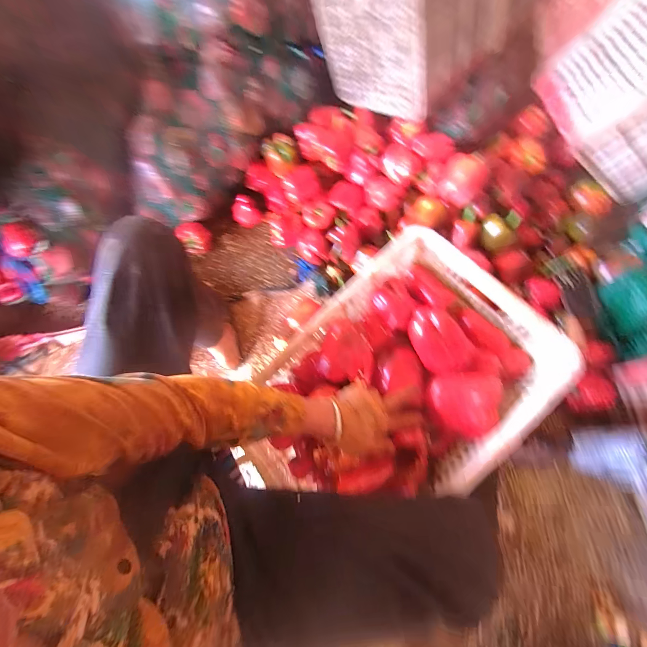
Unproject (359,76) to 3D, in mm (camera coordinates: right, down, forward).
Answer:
(108, -744, 898)

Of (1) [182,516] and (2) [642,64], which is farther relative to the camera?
(2) [642,64]

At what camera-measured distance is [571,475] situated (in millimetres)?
732

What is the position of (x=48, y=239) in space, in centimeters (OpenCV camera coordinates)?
(-68.2, -20.7, 73.9)

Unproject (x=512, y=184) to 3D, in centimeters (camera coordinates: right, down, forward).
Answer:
(55.4, -40.8, 87.4)

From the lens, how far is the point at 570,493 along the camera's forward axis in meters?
0.723

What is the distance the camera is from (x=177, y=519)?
316 mm

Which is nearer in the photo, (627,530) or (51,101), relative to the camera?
(627,530)

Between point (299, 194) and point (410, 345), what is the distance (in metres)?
0.614

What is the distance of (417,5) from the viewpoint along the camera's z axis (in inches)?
25.75

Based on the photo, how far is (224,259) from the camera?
943mm

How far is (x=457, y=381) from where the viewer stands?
1.704 feet

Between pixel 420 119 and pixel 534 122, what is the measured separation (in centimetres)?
40.7

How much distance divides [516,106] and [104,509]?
1.291 metres

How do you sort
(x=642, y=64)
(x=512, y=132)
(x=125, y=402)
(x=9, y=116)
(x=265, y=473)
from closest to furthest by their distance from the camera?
(x=125, y=402) < (x=265, y=473) < (x=642, y=64) < (x=9, y=116) < (x=512, y=132)

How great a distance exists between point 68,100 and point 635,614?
76.14 inches

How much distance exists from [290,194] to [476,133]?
65.2 cm

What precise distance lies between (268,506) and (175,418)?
237 millimetres

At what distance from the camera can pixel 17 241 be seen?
2.339 ft

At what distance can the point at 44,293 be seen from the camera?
79.7cm

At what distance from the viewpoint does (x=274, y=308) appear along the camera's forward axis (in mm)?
875

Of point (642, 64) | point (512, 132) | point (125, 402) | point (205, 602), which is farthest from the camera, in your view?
point (512, 132)

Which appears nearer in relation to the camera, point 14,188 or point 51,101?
point 14,188
